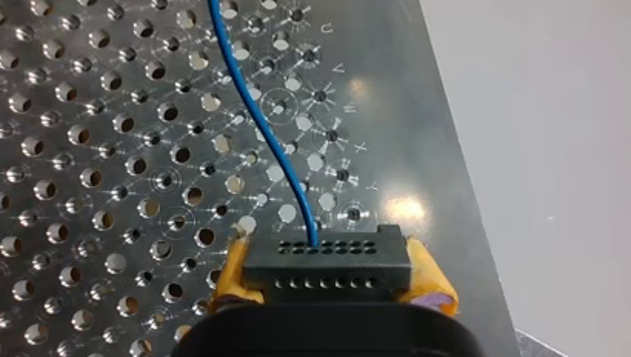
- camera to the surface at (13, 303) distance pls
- 20.2 centimeters
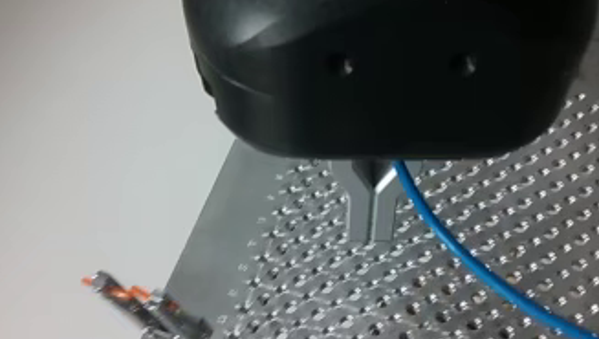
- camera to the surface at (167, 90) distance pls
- 51.5 centimeters
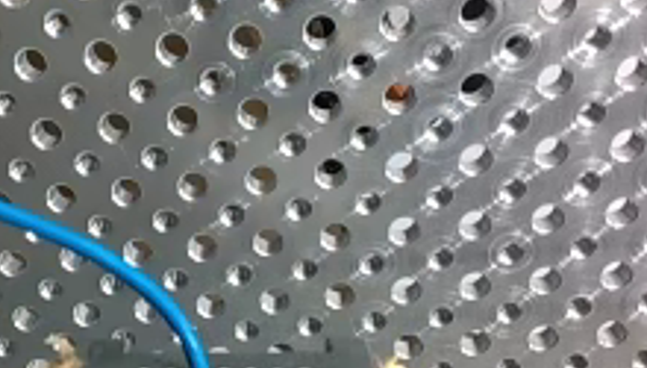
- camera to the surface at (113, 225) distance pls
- 26.2 centimeters
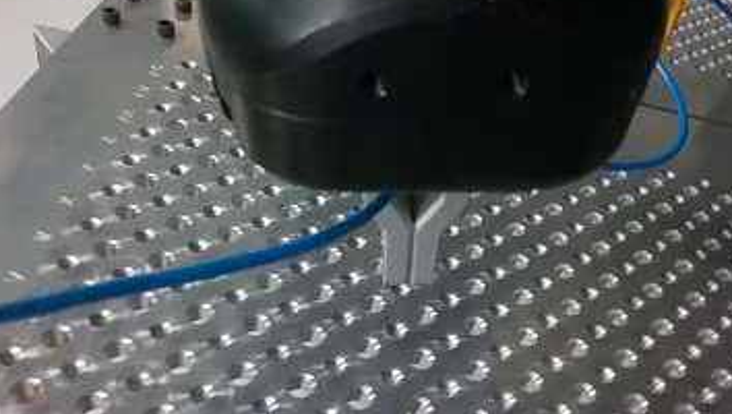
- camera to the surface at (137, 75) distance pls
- 31.2 centimeters
